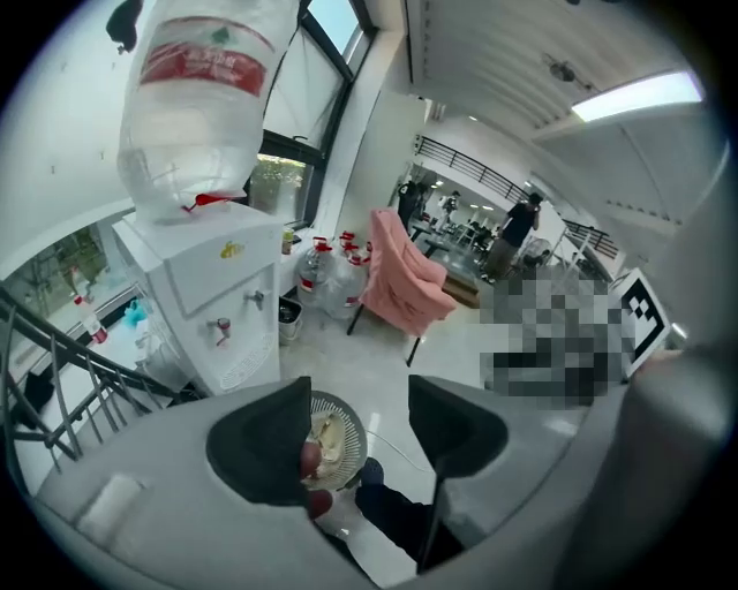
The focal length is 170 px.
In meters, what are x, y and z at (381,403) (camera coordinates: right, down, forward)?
(0.105, 0.628, 0.862)

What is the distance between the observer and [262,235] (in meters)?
0.319

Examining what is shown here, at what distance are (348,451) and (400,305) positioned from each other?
0.769m

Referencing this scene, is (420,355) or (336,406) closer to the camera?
(336,406)

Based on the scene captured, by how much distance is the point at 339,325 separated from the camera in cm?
126.0

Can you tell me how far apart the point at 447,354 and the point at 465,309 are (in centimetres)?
112.0

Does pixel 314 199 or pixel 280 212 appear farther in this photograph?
pixel 314 199

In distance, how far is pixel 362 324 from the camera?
1.348m

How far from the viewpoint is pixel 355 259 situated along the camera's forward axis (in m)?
1.138

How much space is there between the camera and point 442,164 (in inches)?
196.68

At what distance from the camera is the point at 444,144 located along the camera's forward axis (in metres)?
4.596

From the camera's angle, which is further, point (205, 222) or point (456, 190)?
point (456, 190)

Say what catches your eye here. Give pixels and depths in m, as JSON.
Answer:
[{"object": "basket", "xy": [347, 428], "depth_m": 0.576}]

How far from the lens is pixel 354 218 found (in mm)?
1520

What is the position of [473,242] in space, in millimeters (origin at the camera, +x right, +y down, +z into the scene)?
(3489, -1540, 4789)

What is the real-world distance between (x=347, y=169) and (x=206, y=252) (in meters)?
1.518

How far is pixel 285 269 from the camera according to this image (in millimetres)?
1097

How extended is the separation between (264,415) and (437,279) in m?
1.363
